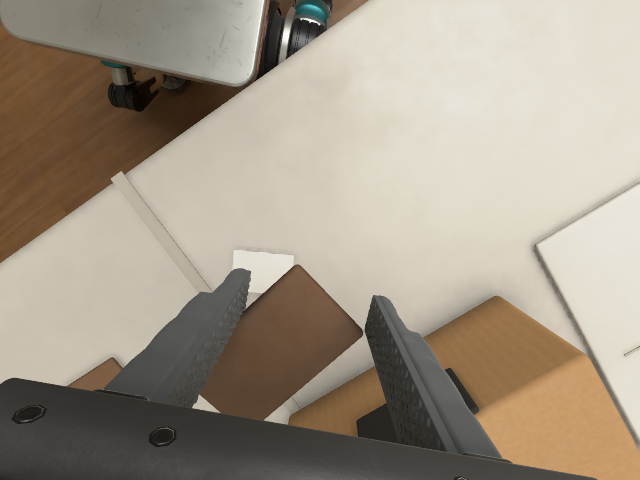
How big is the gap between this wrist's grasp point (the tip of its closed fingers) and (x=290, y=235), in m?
0.186

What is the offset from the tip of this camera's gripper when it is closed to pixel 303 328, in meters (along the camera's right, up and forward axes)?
(-0.003, -0.015, -0.007)

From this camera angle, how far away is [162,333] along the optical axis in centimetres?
11.5

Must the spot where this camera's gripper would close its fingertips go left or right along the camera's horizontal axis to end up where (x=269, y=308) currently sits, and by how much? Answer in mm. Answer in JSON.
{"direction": "left", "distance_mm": 22}

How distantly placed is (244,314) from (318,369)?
0.184 ft

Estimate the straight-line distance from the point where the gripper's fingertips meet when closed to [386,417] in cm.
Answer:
18.8

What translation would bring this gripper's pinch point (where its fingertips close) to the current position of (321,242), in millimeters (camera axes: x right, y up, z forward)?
(8, 34, 181)

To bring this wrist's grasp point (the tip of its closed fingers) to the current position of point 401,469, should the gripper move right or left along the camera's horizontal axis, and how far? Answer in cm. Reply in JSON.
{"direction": "right", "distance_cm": 2.3}

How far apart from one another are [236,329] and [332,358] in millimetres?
60

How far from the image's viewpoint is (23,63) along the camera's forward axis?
100.6 cm

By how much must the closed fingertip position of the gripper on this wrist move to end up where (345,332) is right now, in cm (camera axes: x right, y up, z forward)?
(2.2, -1.8, -0.5)

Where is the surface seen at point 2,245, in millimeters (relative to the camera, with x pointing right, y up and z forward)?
(-1049, -18, 1114)

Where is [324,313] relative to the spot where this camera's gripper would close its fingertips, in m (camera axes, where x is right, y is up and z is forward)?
(0.009, -0.006, -0.008)

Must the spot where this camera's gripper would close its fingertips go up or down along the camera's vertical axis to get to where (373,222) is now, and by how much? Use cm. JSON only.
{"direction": "up", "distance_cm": 5.7}

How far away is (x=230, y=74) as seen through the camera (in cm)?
47.8

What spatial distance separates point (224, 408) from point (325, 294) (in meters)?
0.095

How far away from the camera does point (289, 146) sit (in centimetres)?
36.4

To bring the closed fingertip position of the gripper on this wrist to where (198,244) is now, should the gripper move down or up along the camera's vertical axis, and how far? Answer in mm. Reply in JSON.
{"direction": "up", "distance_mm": 32}

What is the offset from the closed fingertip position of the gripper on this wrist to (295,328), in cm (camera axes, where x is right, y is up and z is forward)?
(-0.8, -1.5, -0.7)

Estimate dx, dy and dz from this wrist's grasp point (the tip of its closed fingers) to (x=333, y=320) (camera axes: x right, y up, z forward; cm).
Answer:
(1.5, -1.0, -0.7)
